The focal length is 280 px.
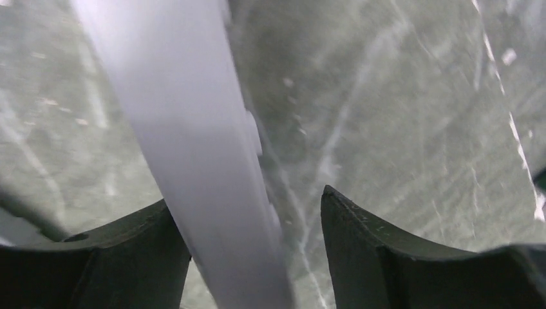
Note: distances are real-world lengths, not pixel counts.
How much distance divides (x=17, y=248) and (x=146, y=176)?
128 mm

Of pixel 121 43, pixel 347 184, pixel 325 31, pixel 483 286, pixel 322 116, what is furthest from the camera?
pixel 347 184

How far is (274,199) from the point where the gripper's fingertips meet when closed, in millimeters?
36

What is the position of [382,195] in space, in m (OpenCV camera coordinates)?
(0.076, 0.027, 0.191)

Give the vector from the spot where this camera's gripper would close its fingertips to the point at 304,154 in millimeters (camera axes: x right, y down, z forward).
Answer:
(26, -19, 21)

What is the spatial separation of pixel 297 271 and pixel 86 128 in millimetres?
173

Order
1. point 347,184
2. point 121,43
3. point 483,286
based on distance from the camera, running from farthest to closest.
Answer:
point 347,184
point 121,43
point 483,286

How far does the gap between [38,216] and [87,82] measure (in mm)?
94

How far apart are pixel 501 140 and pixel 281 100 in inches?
5.98

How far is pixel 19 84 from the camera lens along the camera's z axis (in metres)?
0.134

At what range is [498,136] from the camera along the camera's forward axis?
18.1 centimetres

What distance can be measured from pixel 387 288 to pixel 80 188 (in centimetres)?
17.2

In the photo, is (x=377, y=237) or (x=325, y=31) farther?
(x=325, y=31)

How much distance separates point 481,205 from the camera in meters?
0.207

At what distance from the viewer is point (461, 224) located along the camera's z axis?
0.214 m

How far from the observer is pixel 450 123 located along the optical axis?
0.173 metres

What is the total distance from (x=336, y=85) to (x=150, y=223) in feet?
0.380

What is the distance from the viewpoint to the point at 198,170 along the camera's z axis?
0.086 metres

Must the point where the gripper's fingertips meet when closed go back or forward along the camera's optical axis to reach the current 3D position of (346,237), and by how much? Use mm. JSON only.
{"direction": "back", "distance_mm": 50}

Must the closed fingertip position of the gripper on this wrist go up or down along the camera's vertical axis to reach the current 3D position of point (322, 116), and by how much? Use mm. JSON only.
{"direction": "up", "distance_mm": 40}

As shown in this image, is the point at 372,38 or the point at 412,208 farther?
the point at 412,208

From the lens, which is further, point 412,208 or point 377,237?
point 412,208

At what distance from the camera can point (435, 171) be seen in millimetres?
188

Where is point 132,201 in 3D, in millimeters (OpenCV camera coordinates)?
(-86, 28, 171)

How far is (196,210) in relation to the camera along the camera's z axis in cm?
9.1

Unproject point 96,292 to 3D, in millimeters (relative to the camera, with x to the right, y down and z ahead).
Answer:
(-39, 31, 62)

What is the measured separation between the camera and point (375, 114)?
164mm
